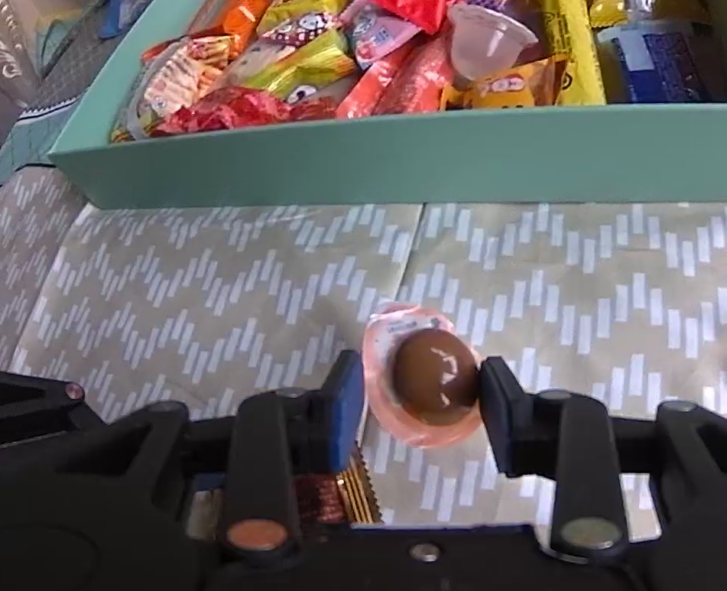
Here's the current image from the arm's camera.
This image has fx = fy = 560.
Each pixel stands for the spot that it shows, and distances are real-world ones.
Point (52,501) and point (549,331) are 18.7 centimeters apart.
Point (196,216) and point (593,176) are 20.7 centimeters apart.
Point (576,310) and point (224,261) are 17.0 centimeters apart.
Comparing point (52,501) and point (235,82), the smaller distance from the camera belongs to point (52,501).
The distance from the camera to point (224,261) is 28.2 centimeters.
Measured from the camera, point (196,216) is 30.4 centimeters away.
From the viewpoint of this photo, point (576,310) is 21.0 centimeters away.
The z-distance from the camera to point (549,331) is 21.1 centimeters.
